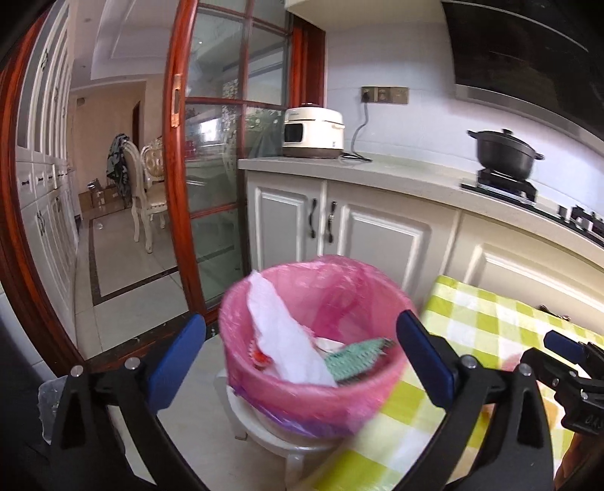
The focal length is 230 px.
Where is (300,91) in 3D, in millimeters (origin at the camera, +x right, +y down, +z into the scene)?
(-3, -887, 1103)

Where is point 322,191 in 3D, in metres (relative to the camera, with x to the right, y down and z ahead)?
(0.062, -0.169, 0.671)

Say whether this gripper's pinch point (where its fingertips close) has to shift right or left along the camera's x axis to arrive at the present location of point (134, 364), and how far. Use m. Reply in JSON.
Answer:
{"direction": "left", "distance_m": 0.062}

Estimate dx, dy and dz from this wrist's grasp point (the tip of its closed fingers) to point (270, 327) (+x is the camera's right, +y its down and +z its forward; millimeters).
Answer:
(-41, 71, 169)

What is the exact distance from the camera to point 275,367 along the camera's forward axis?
0.858ft

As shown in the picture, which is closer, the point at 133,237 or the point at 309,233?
the point at 309,233

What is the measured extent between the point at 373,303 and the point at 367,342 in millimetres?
63

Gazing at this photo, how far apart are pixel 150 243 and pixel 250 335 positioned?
2.035 meters

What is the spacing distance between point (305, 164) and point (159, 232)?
2.273 meters

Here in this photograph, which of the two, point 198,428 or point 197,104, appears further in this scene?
point 197,104

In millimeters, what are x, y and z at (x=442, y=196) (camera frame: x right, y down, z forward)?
(312, -114, 437)

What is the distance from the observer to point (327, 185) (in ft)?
2.152

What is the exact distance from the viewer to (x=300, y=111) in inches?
33.08

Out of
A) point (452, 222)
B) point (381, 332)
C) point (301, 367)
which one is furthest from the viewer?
point (452, 222)

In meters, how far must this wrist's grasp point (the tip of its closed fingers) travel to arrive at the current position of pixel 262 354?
0.177

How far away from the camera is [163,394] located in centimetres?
6.2

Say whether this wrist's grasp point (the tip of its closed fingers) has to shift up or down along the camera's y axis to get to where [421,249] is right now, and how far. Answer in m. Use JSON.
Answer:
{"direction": "up", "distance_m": 0.033}

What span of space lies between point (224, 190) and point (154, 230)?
1819 millimetres

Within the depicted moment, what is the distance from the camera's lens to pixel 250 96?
0.930 meters

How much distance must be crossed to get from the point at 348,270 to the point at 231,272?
0.972m

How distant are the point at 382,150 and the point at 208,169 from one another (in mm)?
828

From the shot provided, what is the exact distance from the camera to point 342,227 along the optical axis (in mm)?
672

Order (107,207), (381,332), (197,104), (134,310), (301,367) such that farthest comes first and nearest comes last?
1. (107,207)
2. (134,310)
3. (197,104)
4. (381,332)
5. (301,367)

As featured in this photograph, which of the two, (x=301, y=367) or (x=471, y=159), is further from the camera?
(x=471, y=159)

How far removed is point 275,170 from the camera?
74.4cm

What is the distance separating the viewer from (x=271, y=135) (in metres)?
1.135

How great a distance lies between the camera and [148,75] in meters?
2.650
